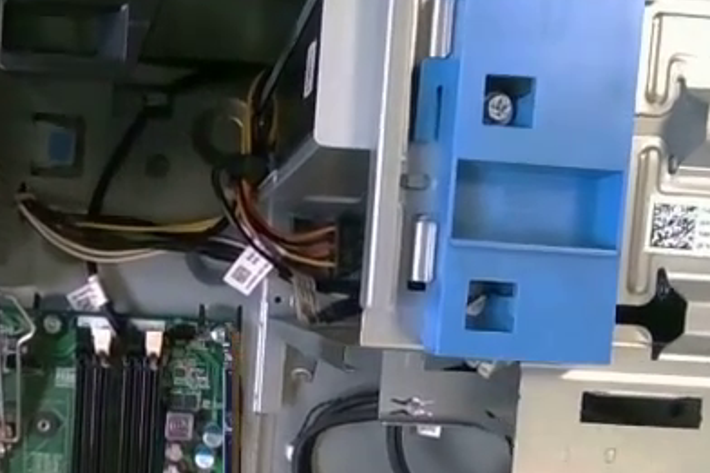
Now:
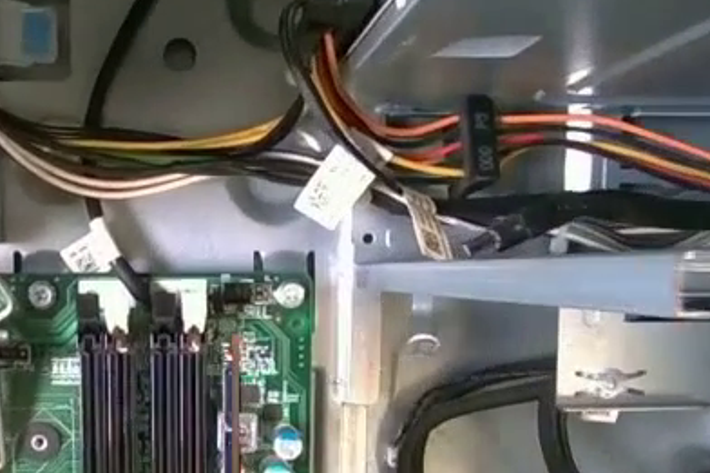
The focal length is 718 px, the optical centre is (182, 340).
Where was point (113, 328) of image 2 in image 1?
[99, 350]
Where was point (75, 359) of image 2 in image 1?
[72, 369]
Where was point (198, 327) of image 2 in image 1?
[156, 353]
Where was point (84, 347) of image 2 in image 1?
[79, 361]
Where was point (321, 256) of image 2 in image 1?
[246, 309]
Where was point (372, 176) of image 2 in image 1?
[272, 265]
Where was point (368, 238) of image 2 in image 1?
[278, 299]
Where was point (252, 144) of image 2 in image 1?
[201, 232]
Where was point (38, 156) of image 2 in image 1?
[57, 232]
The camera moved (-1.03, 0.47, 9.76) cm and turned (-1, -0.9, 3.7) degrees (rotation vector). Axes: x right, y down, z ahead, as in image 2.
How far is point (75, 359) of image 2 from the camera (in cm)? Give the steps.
In image 1: (72, 369)
Lens distortion: small
With the camera's turn undone = (72, 369) rotated by (1, 0.9, -3.7) degrees = (85, 363)
Shift in x = 85 − 75 = 10 px
Pixels from centre = 85 − 182 = -97 px
Depth = (focal length × move right − pixels from centre × move ahead) / shift = (718 × (-1.03) − (-97) × 9.76) / 10 = (-739.54 − (-946.72)) / 10 = 207.18 / 10 = 20.7 cm
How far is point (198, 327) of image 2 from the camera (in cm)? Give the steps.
In image 1: (156, 353)
Lens distortion: small
With the camera's turn undone = (156, 353) rotated by (1, 0.9, -3.7) degrees = (168, 342)
Shift in x = 168 − 198 = -30 px
Pixels from centre = 168 − 182 = -14 px
Depth = (focal length × move right − pixels from centre × move ahead) / shift = (718 × (-1.03) − (-14) × 9.76) / (-30) = (-739.54 − (-136.64)) / (-30) = -602.9 / (-30) = 20.1 cm
